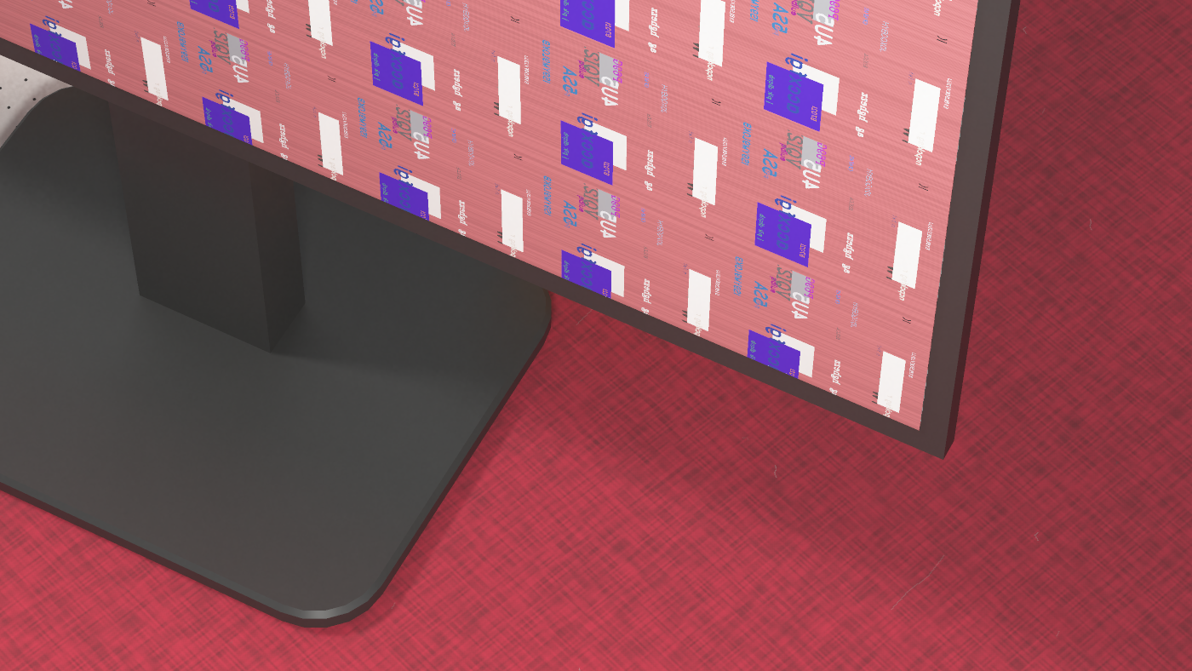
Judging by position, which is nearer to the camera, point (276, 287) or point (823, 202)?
point (823, 202)

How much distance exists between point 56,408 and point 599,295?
0.24 meters

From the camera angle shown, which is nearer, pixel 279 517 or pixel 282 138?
pixel 282 138

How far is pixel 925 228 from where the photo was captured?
1.09 metres

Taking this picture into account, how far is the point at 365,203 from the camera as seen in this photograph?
1.23 meters

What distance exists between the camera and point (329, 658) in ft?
4.26

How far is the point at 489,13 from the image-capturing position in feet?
3.66

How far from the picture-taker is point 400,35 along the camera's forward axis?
3.760 feet

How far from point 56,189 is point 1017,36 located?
0.37 metres

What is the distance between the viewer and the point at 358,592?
1300mm

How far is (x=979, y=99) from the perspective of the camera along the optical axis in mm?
1035

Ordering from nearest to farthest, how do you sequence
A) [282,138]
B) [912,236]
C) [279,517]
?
1. [912,236]
2. [282,138]
3. [279,517]

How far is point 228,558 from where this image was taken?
4.291 ft

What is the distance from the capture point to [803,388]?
1188mm

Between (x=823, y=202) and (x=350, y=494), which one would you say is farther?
(x=350, y=494)

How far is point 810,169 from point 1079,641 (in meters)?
0.28

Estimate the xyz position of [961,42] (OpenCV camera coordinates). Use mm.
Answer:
(99, -79, 1019)

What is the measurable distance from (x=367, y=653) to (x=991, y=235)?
288mm

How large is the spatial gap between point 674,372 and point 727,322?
0.618ft

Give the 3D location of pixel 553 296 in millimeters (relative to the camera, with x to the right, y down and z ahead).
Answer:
(-16, -14, 1385)

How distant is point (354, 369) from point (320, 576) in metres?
0.09

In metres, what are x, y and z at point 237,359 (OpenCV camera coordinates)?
(-0.129, 0.009, 1.356)

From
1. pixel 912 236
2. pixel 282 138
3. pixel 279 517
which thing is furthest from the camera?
pixel 279 517
